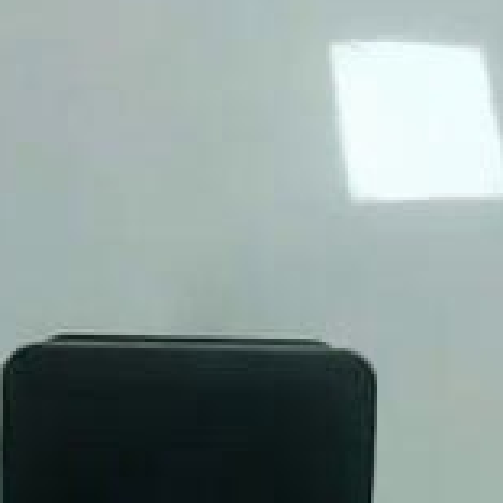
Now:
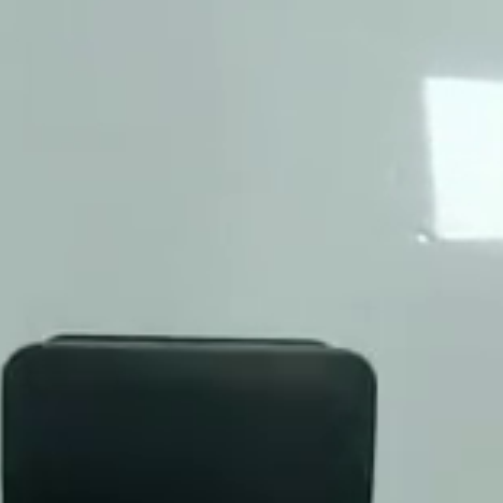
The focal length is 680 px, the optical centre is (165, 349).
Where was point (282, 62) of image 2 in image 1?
out of view
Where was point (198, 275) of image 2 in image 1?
out of view
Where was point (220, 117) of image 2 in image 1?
out of view
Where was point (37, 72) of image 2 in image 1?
out of view
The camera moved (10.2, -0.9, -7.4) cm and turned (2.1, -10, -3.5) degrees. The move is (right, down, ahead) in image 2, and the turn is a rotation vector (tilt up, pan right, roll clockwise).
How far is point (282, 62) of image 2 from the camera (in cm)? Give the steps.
Same point in image 1: out of view, so can't triangulate
Estimated depth ≈ 19.8 cm
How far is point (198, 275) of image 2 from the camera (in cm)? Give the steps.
Same point in image 1: out of view, so can't triangulate
Estimated depth ≈ 19.6 cm
